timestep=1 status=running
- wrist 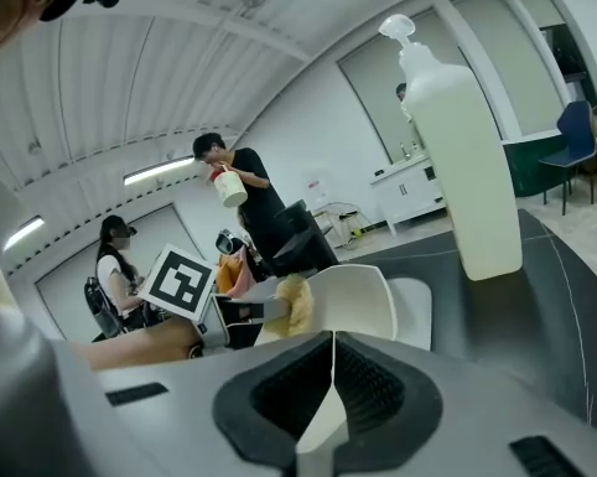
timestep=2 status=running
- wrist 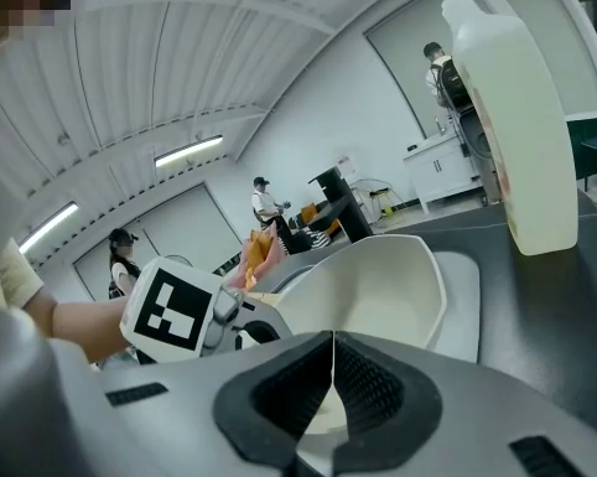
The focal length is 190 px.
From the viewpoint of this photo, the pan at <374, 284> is thirty-two centimetres away.
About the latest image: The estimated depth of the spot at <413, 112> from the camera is two hundred one centimetres.
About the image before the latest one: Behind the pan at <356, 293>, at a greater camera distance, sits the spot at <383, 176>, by one hundred eighty-four centimetres.
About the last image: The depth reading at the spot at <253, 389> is six centimetres.
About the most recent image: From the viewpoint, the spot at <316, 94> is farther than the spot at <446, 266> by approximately two hundred sixty-three centimetres.
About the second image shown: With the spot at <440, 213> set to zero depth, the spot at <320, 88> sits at ninety-one centimetres.
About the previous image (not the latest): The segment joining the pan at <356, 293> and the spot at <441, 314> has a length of seventeen centimetres.
